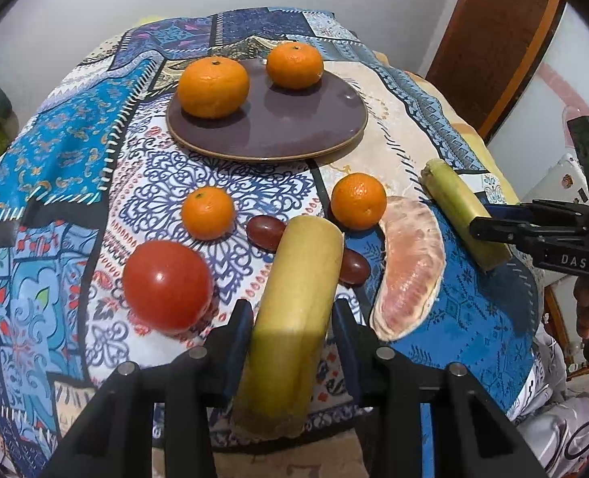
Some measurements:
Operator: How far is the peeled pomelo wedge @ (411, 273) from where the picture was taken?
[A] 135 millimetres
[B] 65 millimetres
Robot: [A] 135 millimetres
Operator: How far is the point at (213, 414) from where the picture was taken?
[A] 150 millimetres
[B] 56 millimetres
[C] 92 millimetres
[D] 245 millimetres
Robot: [C] 92 millimetres
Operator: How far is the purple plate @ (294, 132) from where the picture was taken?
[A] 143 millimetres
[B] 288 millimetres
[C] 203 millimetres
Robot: [C] 203 millimetres
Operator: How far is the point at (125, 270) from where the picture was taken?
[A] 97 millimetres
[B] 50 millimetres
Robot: [A] 97 millimetres
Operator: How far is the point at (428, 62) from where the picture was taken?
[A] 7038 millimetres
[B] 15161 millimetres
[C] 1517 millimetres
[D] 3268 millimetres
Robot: [C] 1517 millimetres
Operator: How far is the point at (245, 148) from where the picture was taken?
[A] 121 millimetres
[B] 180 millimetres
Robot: [B] 180 millimetres
